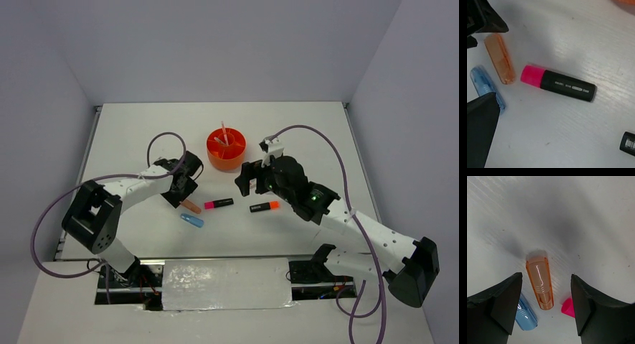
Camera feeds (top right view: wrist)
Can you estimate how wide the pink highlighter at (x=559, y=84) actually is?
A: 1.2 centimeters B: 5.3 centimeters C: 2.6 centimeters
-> C
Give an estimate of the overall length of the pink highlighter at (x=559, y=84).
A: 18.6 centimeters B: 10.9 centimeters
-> B
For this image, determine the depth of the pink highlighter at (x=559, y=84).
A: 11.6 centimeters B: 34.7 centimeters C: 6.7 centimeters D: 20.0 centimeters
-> B
